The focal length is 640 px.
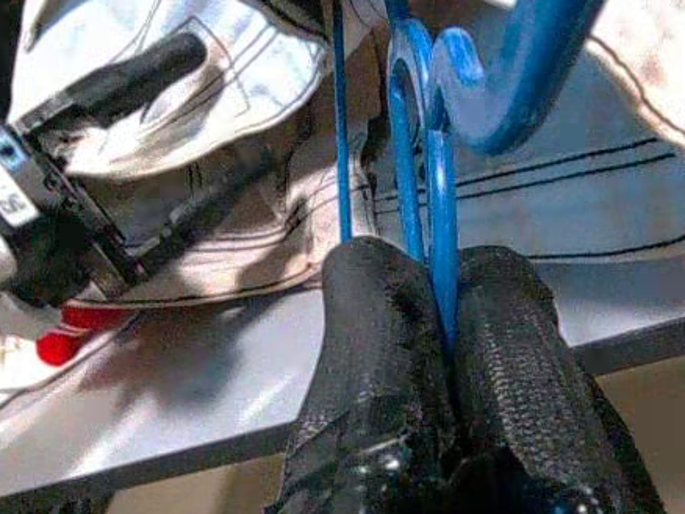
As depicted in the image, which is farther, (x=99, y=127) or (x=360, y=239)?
(x=99, y=127)

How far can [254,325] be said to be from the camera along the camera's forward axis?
286 millimetres

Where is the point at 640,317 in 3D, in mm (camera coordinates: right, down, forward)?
(88, 18, 180)

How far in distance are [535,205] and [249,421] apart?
13.3cm

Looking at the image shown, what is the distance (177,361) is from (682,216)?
225 millimetres

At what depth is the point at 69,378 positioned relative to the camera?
13.88 inches

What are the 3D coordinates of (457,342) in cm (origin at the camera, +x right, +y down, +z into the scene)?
(1.4, 1.0, 7.5)

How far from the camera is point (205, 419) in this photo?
0.260 metres

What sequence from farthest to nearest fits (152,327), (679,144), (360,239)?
(152,327) > (679,144) > (360,239)

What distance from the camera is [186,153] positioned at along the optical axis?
0.816 ft

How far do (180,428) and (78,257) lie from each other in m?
0.080

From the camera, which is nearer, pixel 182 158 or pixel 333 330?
pixel 333 330

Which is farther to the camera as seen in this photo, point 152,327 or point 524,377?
point 152,327

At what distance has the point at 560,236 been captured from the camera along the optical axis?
0.680 feet

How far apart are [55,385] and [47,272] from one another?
0.461 ft

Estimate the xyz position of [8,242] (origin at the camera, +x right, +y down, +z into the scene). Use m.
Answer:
(-0.110, -0.005, 0.215)

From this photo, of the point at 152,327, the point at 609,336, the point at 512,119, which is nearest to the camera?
the point at 512,119

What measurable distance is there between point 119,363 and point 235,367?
92 millimetres

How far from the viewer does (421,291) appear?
0.077 metres

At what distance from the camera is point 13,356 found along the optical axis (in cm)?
38.9

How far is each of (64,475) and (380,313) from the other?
0.272 m

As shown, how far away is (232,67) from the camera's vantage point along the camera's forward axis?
0.247m

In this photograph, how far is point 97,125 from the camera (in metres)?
0.253
